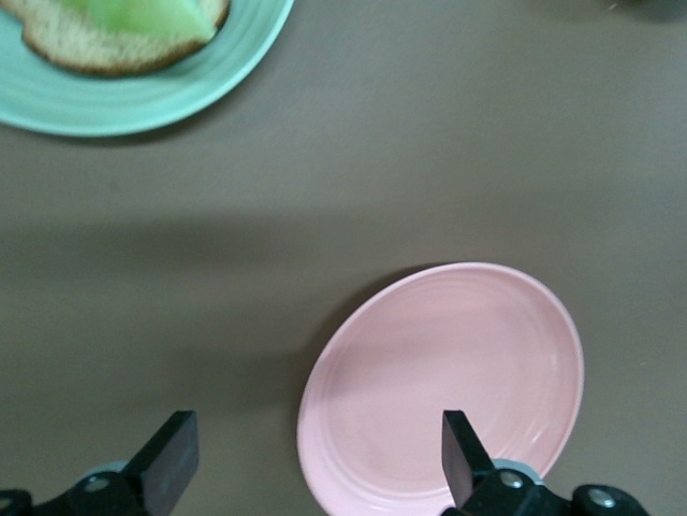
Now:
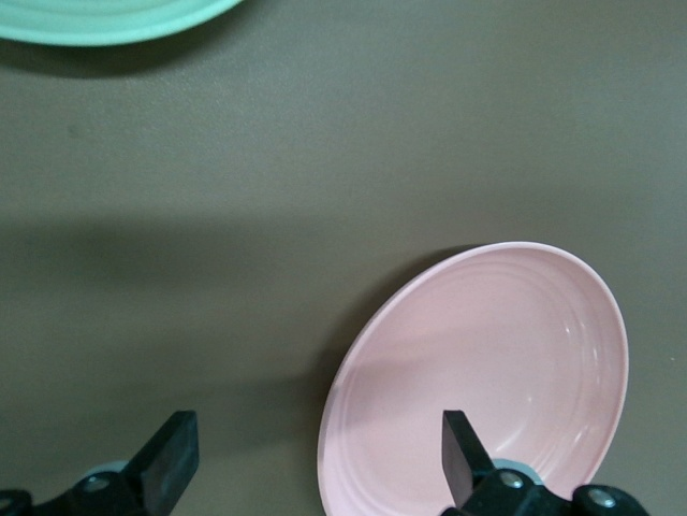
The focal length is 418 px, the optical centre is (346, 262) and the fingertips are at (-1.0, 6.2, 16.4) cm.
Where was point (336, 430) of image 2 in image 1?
[316, 401]
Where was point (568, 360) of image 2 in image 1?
[531, 365]
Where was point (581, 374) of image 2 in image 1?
[542, 377]
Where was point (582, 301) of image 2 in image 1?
[538, 315]
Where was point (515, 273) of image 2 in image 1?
[479, 289]
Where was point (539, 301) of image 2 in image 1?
[502, 313]
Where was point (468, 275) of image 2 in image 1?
[435, 288]
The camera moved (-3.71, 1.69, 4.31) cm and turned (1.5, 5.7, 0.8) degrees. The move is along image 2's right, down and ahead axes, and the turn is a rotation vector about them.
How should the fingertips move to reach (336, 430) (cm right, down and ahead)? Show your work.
Match in image 1: (316, 401)
Lens distortion: small
Corrected for the turn = (316, 401) rotated by (-1.5, -5.7, -0.8) degrees = (275, 416)
Disparity in x = 275 - 336 = -61 px
Pixels from centre = 275 - 346 = -71 px
Depth = (focal length × move right - pixels from centre × move ahead) / disparity = (418 × (-3.71) - (-71) × 4.31) / (-61) = (-1550.78 - (-306.01)) / (-61) = -1244.77 / (-61) = 20.4 cm
Right of the camera = (x - centre x) × depth / focal length = (336 - 346) × 20.4 / 418 = -0.5 cm
Down from the camera = (y - centre y) × depth / focal length = (430 - 262) × 20.4 / 418 = 8.2 cm
From the fingertips = (right, down, depth) - fingertips = (-0.5, 8.2, 20.4) - (-1.0, 6.2, 16.4) = (0.5, 2.0, 4.0) cm
Is that point where the fingertips would close? no
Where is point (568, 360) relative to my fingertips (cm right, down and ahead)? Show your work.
Match in image 1: (531, 365)
Lens distortion: small
Corrected for the turn = (531, 365) rotated by (-1.5, -5.7, -0.8) degrees = (486, 370)
Disparity in x = 486 - 568 = -82 px
Pixels from centre = 486 - 346 = 140 px
Depth = (focal length × move right - pixels from centre × move ahead) / disparity = (418 × (-3.71) - 140 × 4.31) / (-82) = (-1550.78 - 603.4) / (-82) = -2154.18 / (-82) = 26.3 cm
Right of the camera = (x - centre x) × depth / focal length = (568 - 346) × 26.3 / 418 = 14.0 cm
Down from the camera = (y - centre y) × depth / focal length = (360 - 262) × 26.3 / 418 = 6.2 cm
From the fingertips = (right, down, depth) - fingertips = (14.0, 6.2, 26.3) - (-1.0, 6.2, 16.4) = (15.0, 0.0, 9.9) cm
Is that point where the fingertips would close? no
